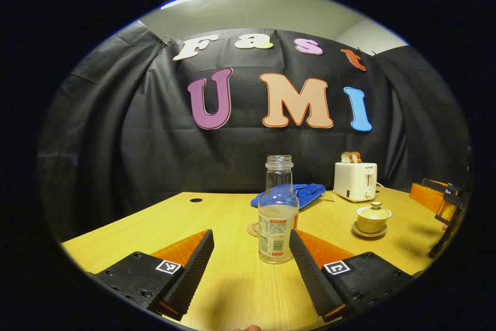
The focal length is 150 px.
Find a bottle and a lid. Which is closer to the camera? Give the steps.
Bottle: at (278, 204), depth ≈ 17.6 cm
Lid: at (372, 212), depth ≈ 23.1 cm
Comparison: 17.6 < 23.1
Closer: bottle
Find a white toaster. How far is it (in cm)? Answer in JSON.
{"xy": [356, 175], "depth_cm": 41.6}
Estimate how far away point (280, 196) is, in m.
0.179
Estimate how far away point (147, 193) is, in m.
0.574
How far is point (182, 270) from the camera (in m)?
0.060
